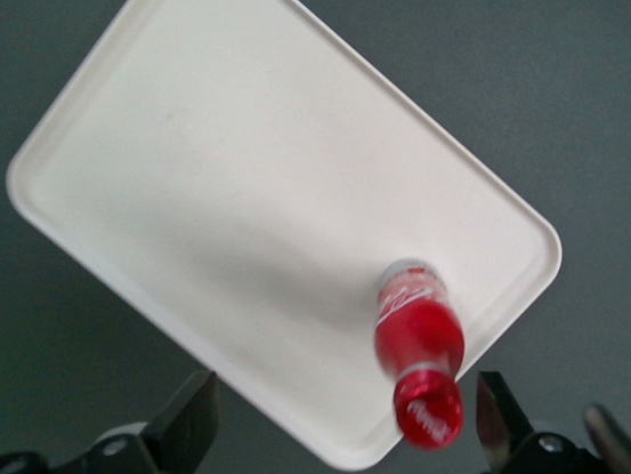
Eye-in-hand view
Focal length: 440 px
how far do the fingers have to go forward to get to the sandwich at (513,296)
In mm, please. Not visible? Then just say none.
none
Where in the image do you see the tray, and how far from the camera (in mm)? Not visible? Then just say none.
(228,182), 334 millimetres
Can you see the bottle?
Yep.
